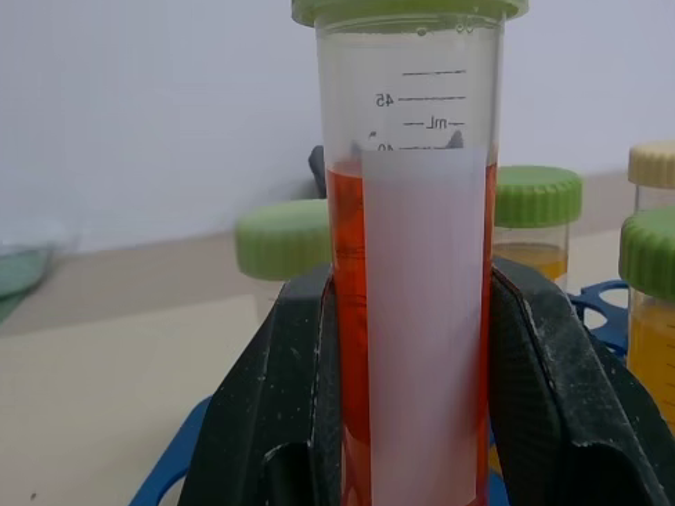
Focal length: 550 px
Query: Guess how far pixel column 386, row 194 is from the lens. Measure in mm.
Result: 74
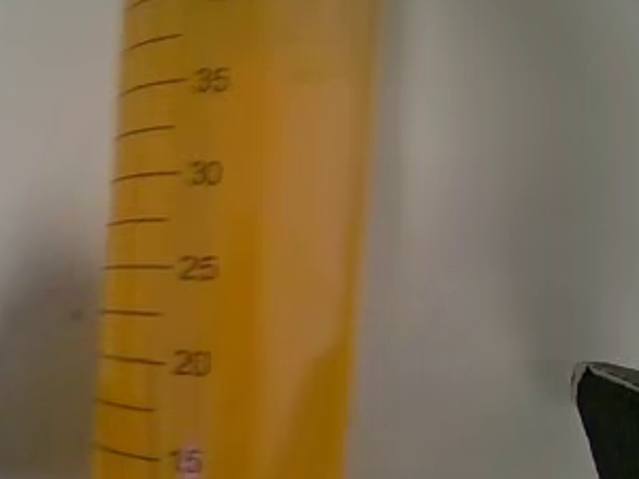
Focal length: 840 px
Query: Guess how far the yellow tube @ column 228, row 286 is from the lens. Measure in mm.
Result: 88
